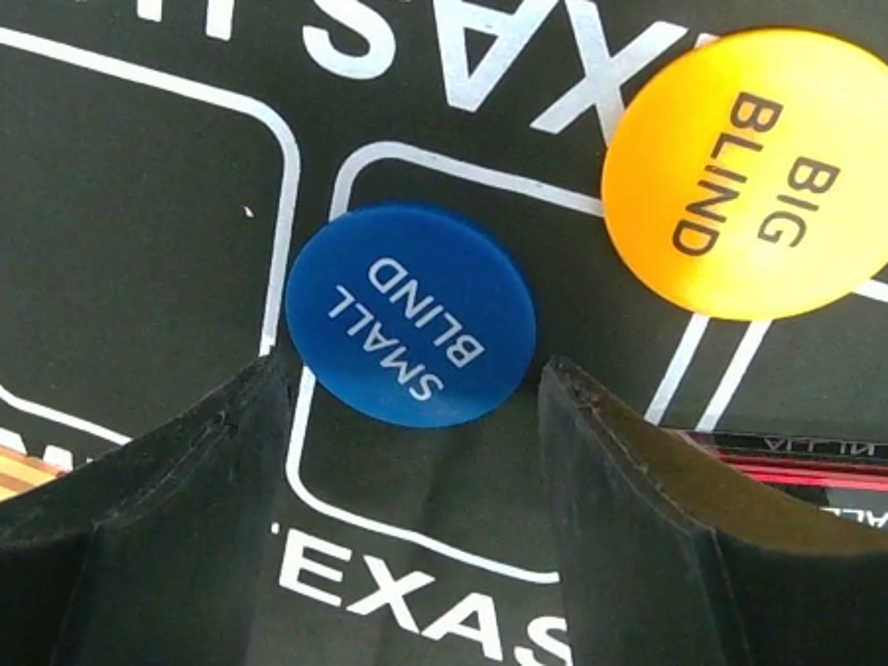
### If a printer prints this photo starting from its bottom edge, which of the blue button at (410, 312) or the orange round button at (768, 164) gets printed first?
The blue button.

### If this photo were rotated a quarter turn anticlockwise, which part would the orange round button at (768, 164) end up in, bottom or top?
Top.

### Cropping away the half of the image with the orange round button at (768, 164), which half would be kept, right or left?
Left.

